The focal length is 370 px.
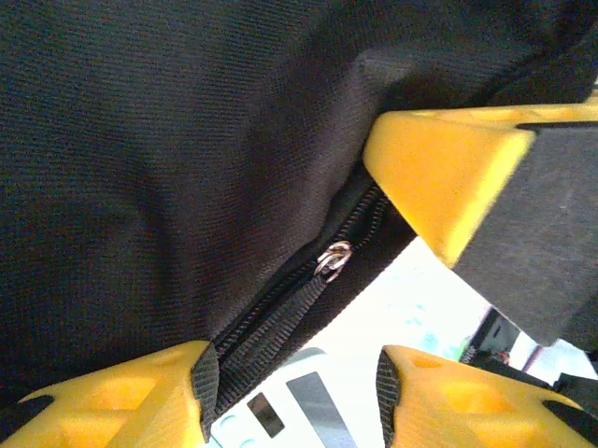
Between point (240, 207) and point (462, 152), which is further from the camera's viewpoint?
point (240, 207)

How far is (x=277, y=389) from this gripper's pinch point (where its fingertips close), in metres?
0.122

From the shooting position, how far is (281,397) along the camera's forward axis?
205 mm

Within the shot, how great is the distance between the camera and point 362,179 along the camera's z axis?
4.48 inches

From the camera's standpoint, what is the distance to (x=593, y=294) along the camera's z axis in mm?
80

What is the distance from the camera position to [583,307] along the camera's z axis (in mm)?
82

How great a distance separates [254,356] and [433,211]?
2.59 inches

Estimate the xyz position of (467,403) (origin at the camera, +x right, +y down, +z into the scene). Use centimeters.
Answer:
(3.5, 3.5, 7.3)

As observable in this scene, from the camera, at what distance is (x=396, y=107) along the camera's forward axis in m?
0.107

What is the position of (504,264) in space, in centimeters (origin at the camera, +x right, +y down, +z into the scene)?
(4.7, 0.8, 8.1)

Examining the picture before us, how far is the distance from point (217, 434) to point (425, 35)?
196 mm

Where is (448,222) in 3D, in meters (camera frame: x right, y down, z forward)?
(0.035, -0.001, 0.084)

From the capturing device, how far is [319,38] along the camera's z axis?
0.317 ft

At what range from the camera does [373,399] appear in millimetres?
290

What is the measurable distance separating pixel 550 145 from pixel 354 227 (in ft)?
0.192

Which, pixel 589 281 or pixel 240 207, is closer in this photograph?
pixel 589 281

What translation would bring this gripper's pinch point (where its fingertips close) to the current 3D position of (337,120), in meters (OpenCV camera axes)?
(0.011, -0.062, 0.003)

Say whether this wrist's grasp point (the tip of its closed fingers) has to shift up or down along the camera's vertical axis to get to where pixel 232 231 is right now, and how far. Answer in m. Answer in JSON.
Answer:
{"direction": "up", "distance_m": 0.033}

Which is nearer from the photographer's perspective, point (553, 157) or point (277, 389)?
point (553, 157)

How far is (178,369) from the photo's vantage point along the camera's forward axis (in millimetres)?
75

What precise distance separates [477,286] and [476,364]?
34.8cm

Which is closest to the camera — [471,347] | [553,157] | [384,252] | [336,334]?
[553,157]

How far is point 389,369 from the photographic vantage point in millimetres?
84

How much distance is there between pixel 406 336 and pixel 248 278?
23.4cm

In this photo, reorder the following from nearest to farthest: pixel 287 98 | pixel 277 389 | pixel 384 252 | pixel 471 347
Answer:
pixel 287 98 → pixel 384 252 → pixel 277 389 → pixel 471 347

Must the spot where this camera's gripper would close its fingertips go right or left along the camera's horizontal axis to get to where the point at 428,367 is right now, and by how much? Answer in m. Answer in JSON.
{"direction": "right", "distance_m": 0.028}
